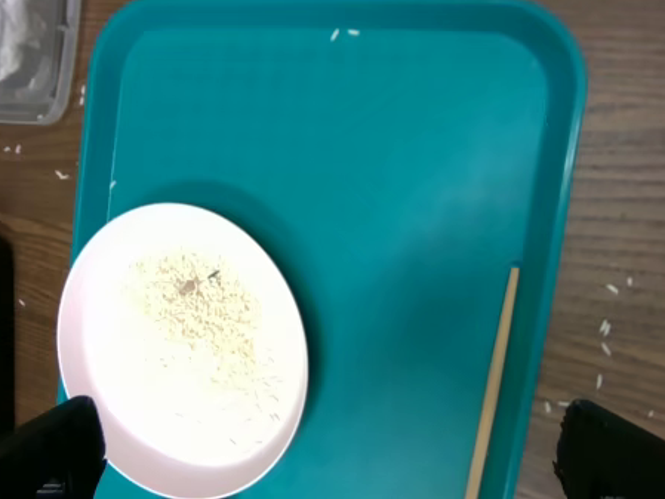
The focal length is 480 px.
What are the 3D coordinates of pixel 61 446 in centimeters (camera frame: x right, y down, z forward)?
(-4.6, 3.4, 8.1)

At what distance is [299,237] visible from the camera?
0.289m

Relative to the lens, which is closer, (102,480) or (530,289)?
(530,289)

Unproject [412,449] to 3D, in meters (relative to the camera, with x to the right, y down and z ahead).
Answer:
(0.045, 0.114, 0.273)

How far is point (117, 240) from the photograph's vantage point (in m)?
0.321

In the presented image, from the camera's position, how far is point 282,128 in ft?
0.949

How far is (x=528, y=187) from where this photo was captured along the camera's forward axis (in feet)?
0.808

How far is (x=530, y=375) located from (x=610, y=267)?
67 mm

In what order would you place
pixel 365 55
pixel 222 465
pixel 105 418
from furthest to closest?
pixel 105 418
pixel 222 465
pixel 365 55

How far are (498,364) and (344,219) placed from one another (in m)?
0.115

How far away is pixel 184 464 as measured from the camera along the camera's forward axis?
1.049 ft

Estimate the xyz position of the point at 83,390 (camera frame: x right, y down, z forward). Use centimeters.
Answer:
(-17.5, 9.9, 33.5)

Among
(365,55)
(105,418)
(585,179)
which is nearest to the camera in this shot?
(585,179)

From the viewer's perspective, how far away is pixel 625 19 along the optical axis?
23.2 cm

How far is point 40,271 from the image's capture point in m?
0.361

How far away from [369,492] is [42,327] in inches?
10.63

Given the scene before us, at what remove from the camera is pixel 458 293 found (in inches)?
10.25

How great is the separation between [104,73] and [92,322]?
0.557 ft

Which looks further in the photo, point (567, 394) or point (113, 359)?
point (113, 359)

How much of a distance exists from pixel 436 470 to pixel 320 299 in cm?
11.5

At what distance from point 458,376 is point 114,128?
0.906 feet

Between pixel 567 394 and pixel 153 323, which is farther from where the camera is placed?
pixel 153 323

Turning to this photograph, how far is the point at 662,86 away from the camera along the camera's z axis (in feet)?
0.749
